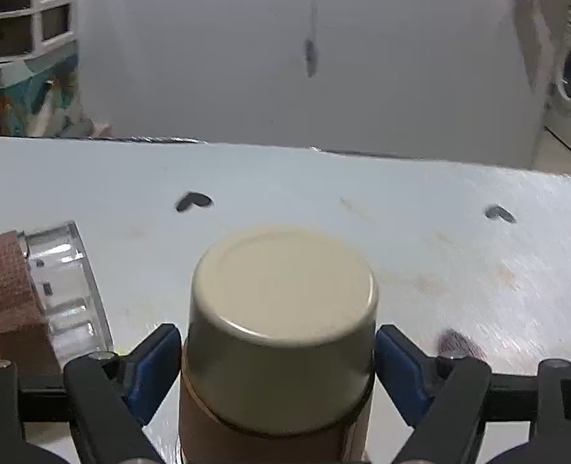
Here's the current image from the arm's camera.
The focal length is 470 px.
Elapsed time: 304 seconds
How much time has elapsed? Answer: 304 seconds have elapsed.
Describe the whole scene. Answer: A brown item with a smooth beige top stands between two dark gripper fingers over a white surface marked with a few dark spots. To the left is another brown item with a clear, ridged end. Behind the surface is a plain grey area, with a patterned, colourful item at the upper left.
In this photo, does point <303, 412> lie less than 20 centimeters from the point the shot was taken from? Yes or no? Answer: Yes
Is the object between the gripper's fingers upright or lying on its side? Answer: Upright
From where this photo was taken, how far away is the white table at pixel <469, 256>? Answer: Its depth is about 33.0 centimeters.
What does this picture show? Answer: A gripper with black and blue fingers is around a brown object with a rounded beige top, above a white surface with small dark marks.
